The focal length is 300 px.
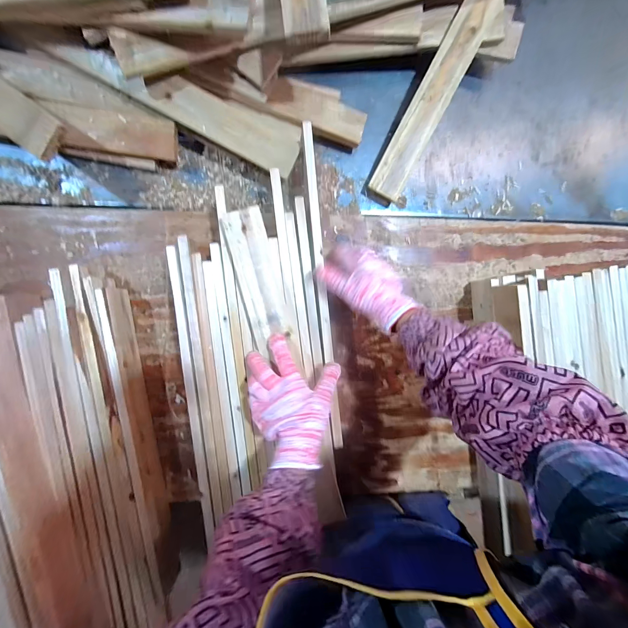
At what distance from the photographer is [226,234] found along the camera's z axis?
451 mm

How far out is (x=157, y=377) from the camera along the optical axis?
51.8 cm

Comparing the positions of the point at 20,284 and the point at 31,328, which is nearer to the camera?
the point at 31,328

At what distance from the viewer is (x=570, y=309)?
17.30 inches

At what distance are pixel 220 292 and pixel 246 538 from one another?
12.51 inches

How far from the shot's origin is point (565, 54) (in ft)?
1.97

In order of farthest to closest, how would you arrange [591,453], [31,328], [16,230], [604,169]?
1. [604,169]
2. [16,230]
3. [31,328]
4. [591,453]

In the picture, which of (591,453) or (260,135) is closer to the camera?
(591,453)

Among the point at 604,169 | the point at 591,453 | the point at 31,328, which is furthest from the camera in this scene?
the point at 604,169

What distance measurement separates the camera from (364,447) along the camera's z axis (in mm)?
548

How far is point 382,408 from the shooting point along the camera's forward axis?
54.5 cm

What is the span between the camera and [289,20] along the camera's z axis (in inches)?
14.88

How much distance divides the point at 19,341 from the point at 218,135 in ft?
1.42

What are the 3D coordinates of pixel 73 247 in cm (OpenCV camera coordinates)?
(-40.5, -11.4, 50.4)

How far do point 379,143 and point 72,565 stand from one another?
0.84m

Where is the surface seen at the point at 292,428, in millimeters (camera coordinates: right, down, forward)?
(-27, 150, 396)

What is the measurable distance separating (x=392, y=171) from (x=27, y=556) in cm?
78.5

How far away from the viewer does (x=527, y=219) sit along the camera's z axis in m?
0.57

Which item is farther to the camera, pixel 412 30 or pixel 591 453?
pixel 412 30

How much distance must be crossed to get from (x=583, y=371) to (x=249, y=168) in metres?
0.64

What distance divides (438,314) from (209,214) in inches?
17.96

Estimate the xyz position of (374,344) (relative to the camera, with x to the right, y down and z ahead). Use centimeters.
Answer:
(11.2, 5.6, 54.3)

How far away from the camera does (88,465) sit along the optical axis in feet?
1.51
